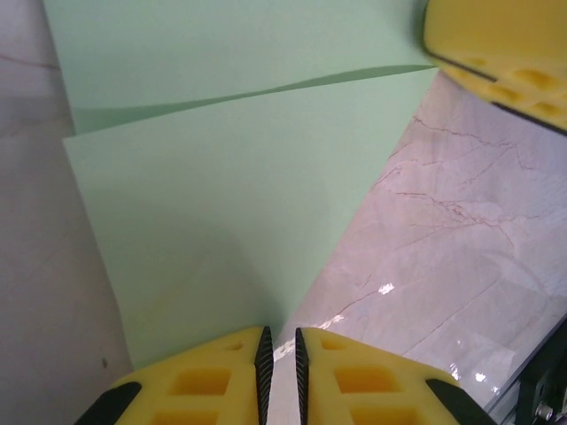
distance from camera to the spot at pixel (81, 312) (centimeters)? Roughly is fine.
~7cm.
